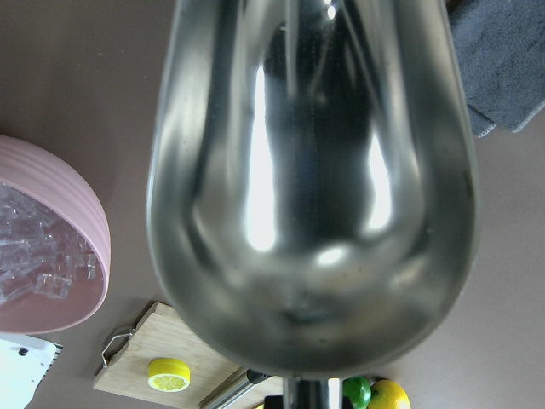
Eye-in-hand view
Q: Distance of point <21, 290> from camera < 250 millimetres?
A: no
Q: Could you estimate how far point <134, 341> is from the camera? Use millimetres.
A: 525 millimetres
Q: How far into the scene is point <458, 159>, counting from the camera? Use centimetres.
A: 15.4 centimetres
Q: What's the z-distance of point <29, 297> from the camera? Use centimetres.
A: 38.2 centimetres
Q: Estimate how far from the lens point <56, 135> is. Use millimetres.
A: 342 millimetres
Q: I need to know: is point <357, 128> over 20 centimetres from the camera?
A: no
